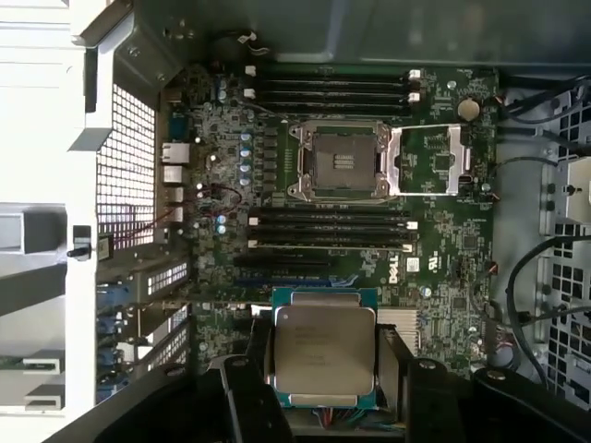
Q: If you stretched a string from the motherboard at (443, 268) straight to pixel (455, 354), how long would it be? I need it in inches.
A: ~3 inches
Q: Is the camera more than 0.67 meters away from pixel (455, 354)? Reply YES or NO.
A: NO
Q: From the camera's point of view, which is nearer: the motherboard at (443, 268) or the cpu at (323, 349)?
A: The cpu is nearer the lens.
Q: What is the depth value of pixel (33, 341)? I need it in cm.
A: About 37 centimeters from the camera.
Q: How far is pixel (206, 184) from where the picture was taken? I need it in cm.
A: Approximately 34 centimeters.
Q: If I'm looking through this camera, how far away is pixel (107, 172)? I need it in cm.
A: Somewhere near 23 centimeters.
